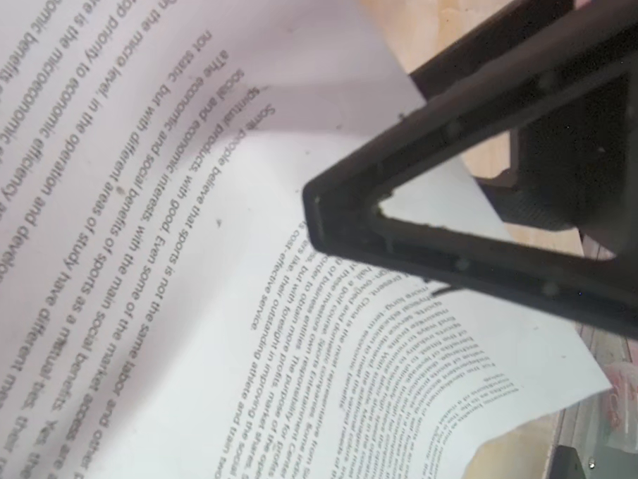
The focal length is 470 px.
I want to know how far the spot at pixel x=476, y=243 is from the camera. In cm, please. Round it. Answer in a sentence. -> Seen from the camera, the spot at pixel x=476, y=243 lies at a depth of 11 centimeters.
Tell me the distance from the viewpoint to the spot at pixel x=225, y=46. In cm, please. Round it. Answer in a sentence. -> In this image, the depth of the spot at pixel x=225, y=46 is roughly 14 centimeters.
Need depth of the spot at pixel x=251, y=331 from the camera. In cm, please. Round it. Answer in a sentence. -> In camera coordinates, the spot at pixel x=251, y=331 has a depth of 14 centimeters.
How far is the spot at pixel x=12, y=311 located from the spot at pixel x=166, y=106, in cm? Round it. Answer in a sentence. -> The actual distance between the spot at pixel x=12, y=311 and the spot at pixel x=166, y=106 is close to 6 centimeters.
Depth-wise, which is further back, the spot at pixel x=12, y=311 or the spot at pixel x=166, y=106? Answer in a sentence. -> Of the spot at pixel x=12, y=311 and the spot at pixel x=166, y=106, the one sitting further away is the spot at pixel x=166, y=106.
